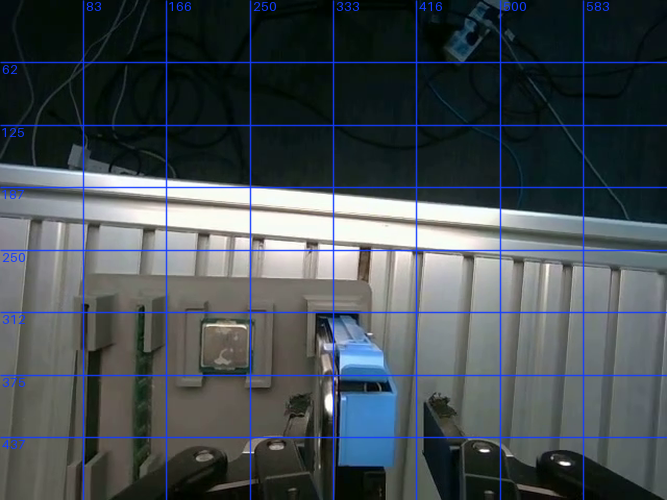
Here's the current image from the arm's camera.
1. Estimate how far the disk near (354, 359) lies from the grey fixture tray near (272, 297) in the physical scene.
~0.155m
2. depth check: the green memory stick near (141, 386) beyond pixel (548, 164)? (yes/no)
No
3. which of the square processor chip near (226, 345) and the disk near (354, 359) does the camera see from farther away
The square processor chip
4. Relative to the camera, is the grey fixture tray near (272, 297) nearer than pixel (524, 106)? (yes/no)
Yes
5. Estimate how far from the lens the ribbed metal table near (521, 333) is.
~0.313m
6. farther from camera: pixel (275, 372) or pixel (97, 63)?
Pixel (97, 63)
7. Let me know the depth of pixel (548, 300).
~0.314m
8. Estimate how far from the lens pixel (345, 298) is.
~0.294m
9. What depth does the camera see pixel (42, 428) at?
~0.287m
